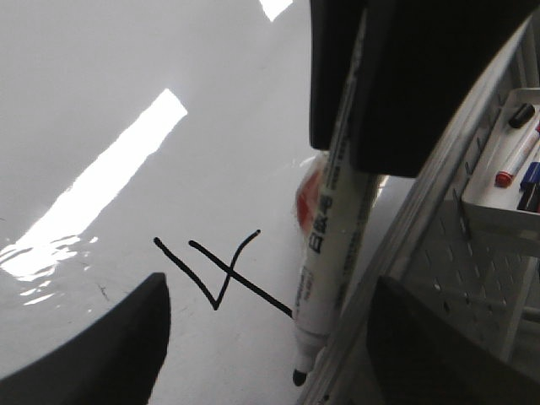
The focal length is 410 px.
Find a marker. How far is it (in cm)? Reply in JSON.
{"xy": [348, 191], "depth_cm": 11.8}
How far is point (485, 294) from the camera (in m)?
0.52
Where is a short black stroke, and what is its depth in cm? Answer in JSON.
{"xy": [229, 269], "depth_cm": 22.4}
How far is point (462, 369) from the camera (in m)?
0.07
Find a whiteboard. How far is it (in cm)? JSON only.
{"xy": [154, 117], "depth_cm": 25.6}
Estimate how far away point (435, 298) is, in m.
0.41
